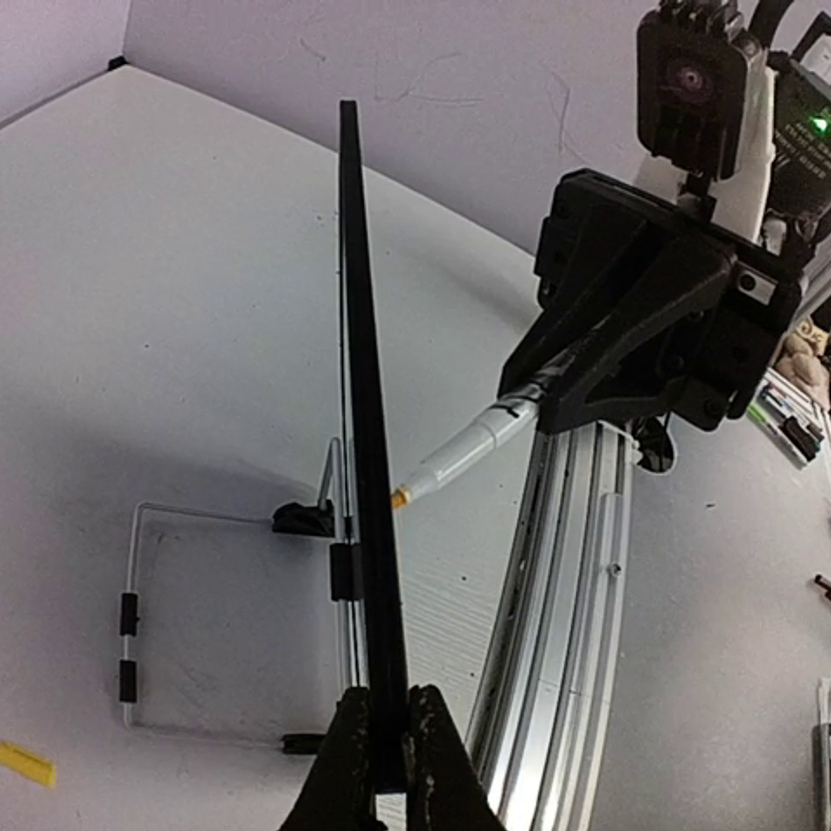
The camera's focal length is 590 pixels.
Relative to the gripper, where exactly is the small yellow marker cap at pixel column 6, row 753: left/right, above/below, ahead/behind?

Move the gripper 9.0 in to the left, 8.1 in down and 3.0 in forward.

